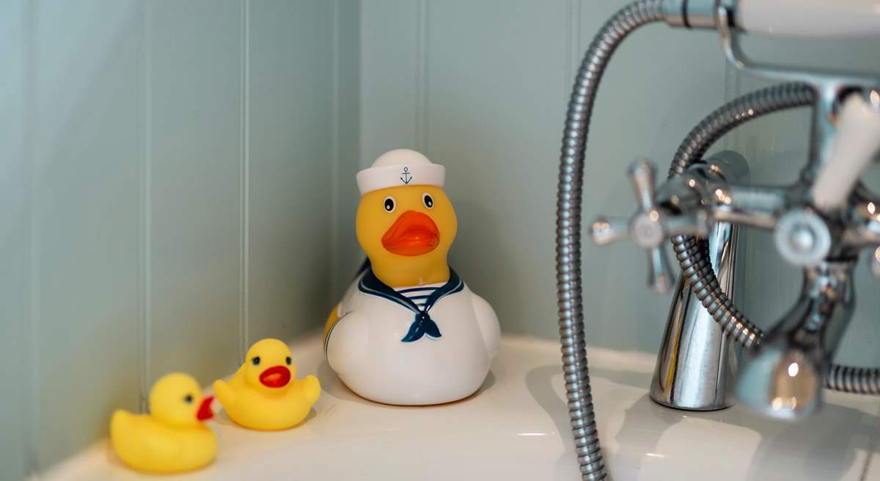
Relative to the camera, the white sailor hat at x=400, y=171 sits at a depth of 0.683 m.
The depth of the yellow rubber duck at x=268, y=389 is 0.636 m.
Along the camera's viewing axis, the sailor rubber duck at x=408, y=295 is 0.678 m out.
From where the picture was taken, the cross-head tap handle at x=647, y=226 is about 0.527 m away.
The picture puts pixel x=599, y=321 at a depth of 0.759 m.
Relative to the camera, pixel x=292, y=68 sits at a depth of 0.743 m.
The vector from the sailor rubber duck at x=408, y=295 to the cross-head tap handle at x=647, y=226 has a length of 0.184 m.
